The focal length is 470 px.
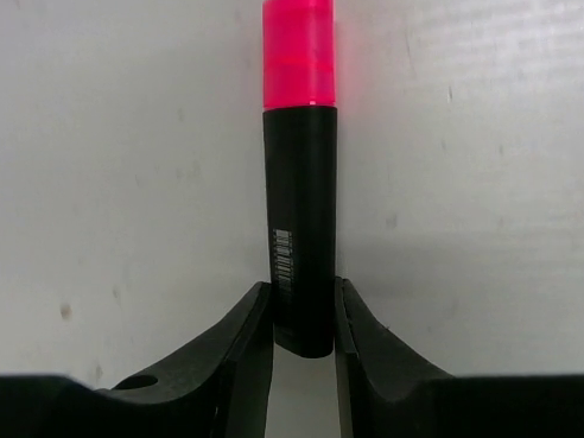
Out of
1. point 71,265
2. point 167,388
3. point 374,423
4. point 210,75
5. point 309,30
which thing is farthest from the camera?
point 71,265

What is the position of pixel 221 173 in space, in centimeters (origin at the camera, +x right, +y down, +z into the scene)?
(-2.4, -1.5, 16.2)

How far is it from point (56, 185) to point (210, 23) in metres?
0.08

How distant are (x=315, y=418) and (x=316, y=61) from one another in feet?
0.38

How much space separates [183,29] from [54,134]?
0.209 ft

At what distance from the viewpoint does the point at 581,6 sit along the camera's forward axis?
0.414 feet

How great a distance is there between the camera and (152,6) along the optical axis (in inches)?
6.41

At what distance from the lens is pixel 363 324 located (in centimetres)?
10.1

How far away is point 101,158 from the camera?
0.572 ft

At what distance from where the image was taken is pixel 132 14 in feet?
0.54

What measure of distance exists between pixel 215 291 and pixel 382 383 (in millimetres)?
107

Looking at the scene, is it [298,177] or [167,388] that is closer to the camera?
[167,388]

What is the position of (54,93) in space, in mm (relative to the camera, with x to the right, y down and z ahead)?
(-87, -46, 177)

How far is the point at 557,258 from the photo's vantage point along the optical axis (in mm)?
134

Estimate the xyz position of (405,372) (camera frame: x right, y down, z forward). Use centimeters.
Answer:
(1.9, 2.5, 7.5)

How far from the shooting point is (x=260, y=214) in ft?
0.52

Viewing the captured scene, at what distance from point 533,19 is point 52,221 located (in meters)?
0.18

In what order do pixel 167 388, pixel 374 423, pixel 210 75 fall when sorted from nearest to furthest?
1. pixel 374 423
2. pixel 167 388
3. pixel 210 75

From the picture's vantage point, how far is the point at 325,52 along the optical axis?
132mm

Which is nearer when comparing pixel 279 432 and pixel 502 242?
pixel 502 242

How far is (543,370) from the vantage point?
0.453 feet

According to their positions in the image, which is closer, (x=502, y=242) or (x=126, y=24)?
(x=502, y=242)

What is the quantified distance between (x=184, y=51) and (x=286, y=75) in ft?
0.16
